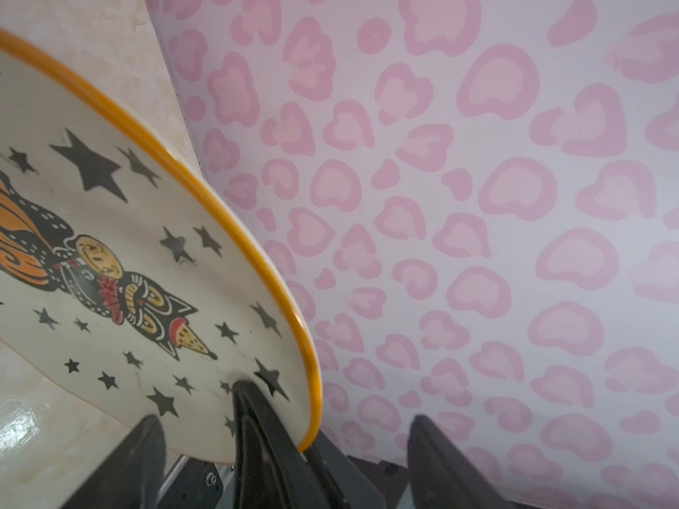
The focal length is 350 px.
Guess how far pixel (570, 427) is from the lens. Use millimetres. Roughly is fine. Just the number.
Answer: 521
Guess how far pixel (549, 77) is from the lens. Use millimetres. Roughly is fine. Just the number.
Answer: 369
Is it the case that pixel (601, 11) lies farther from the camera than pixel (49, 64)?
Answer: yes
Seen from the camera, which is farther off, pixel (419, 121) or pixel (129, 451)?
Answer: pixel (419, 121)
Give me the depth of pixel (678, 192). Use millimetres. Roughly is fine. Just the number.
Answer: 385
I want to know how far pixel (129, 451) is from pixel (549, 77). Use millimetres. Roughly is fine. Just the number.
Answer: 436
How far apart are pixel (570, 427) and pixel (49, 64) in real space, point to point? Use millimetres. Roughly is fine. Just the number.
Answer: 631
